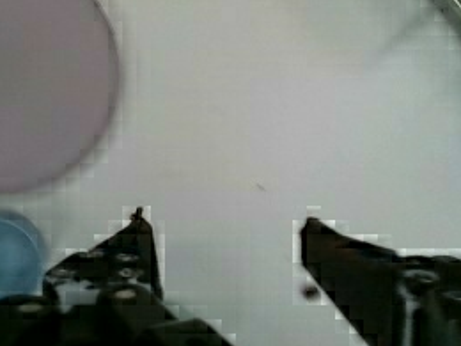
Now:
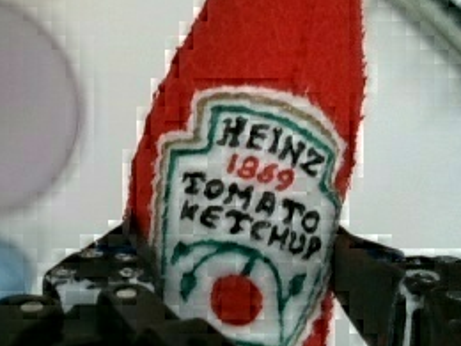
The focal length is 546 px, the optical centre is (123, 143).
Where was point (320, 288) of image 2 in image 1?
moved
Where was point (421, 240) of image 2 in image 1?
hidden
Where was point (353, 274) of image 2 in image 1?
on the gripper
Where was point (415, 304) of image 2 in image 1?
on the gripper
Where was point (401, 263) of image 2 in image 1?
on the gripper
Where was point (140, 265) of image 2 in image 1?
on the gripper
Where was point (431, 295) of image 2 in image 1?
on the gripper
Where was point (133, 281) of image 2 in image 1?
on the gripper
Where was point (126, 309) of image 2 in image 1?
on the gripper
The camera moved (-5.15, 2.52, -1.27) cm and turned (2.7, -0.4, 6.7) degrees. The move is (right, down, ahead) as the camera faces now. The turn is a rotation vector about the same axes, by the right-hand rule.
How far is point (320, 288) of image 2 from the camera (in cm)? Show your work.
Same point in image 1: it moved, so can't triangulate
Depth ~ 14.4 cm
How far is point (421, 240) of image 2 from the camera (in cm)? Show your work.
Same point in image 1: hidden, so can't triangulate
Depth ~ 50.6 cm
